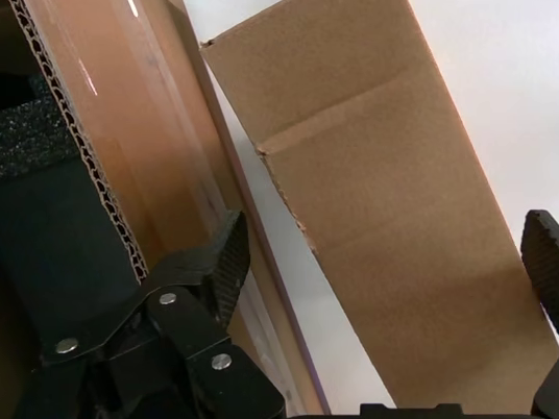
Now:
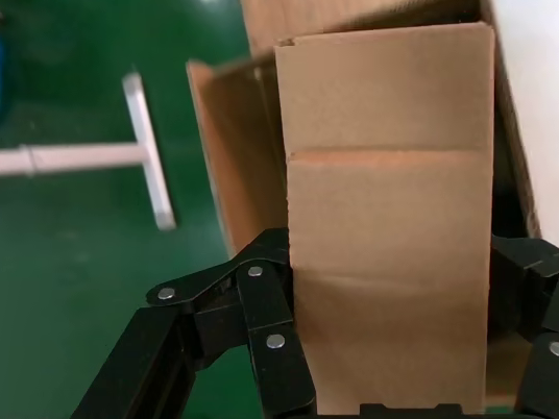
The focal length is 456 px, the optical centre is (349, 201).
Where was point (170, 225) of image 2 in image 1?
out of view
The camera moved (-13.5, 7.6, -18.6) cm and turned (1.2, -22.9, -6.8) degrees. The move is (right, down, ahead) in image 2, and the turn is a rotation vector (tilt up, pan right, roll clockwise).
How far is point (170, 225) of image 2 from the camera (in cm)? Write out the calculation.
Match in image 1: out of view, so can't triangulate
Depth ≈ 147.0 cm
